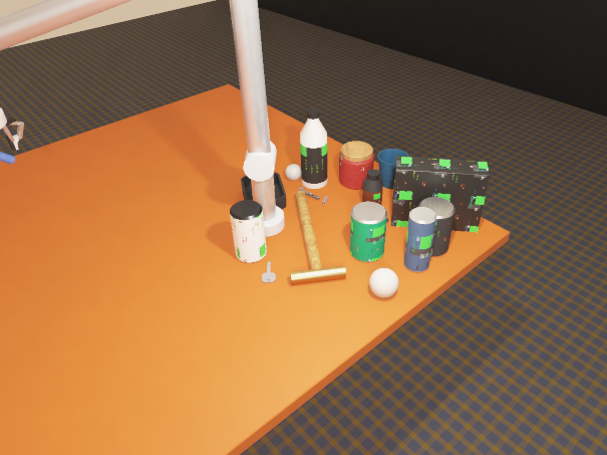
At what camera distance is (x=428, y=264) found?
1073mm

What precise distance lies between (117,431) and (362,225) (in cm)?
55.5

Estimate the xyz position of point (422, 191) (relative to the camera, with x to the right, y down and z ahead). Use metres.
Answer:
(0.258, -0.078, 1.123)

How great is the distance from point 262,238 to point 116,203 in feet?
1.418

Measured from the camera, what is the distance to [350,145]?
129.8 centimetres

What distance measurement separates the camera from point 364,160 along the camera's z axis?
1262mm

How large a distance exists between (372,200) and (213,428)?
61.7cm

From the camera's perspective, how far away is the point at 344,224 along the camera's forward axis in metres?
1.207

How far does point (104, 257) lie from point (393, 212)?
635 mm

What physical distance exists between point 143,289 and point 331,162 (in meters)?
0.609

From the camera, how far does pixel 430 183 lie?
3.634 feet

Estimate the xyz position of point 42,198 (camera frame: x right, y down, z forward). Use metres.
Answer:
(-0.643, -0.073, 1.327)

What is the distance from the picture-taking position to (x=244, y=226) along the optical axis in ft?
3.442

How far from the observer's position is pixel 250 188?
4.358ft

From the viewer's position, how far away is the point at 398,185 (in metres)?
1.124

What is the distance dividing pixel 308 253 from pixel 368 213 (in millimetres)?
154

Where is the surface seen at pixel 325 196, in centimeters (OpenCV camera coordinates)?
(5.5, -7.6, 128.3)

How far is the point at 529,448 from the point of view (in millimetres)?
1646
